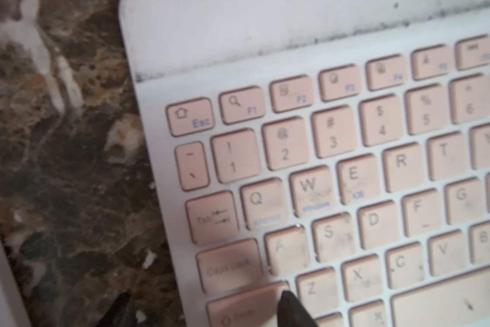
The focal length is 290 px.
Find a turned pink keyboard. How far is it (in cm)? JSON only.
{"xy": [453, 203], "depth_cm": 10.9}
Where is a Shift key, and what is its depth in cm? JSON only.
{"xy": [241, 313], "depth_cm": 10.3}
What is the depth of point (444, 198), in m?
0.108
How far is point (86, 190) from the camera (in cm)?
9.2
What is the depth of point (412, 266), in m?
0.110
